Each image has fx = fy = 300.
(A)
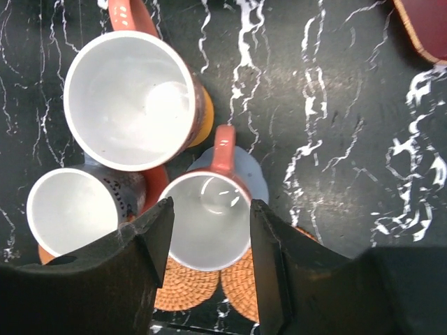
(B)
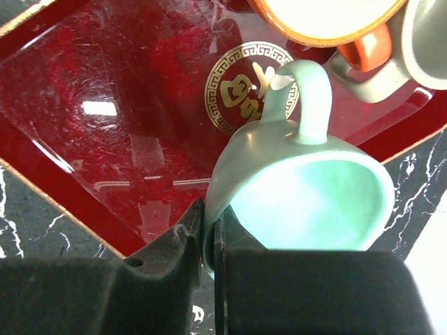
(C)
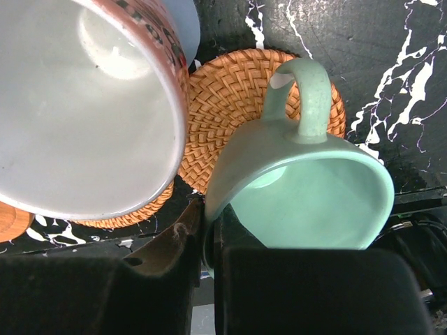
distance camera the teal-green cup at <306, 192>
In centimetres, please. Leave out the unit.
16.9
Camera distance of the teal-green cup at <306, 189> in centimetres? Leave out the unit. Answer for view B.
17.3
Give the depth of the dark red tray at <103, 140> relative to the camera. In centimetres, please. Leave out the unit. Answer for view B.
16.2
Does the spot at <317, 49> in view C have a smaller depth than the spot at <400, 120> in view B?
Yes.
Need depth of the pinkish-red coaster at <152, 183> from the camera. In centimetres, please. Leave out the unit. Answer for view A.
29.2
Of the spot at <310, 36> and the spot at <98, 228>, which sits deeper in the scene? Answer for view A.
spot at <310, 36>
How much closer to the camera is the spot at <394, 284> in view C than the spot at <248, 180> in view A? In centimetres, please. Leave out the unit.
25.0
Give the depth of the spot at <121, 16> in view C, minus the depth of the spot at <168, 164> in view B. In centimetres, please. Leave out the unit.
-11.7
